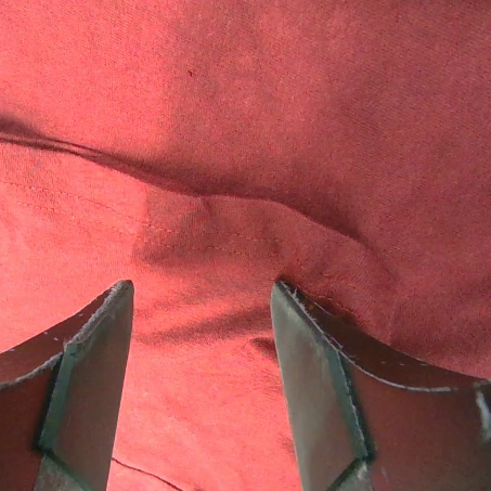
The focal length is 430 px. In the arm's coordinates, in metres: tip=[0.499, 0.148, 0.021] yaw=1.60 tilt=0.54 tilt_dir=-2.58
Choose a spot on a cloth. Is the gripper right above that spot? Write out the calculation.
Cloth: pixel (333, 132)
Going straight down, the gripper lands at: (207, 279)
Error right in the image ≈ 0.039 m
Error up in the image ≈ 0.055 m
Image right, in the arm's axes = (cos(yaw), sin(yaw)) = (cos(1.60), sin(1.60)) = (-0.029, 1.000)
Image up, in the arm's axes = (-sin(yaw), cos(yaw)) = (-1.000, -0.029)
Move = error right · image right + error up · image up = 0.039 · (-0.029, 1.000) + 0.055 · (-1.000, -0.029) = (-0.056, 0.037) m
Target = tip + move = (0.499, 0.148) + (-0.056, 0.037) = (0.443, 0.185) m
Length of the move = √((-0.056)² + 0.037²) = 0.067 m
Lined up (within 0.02 m)? 0.067 ≥ 0.02, so no
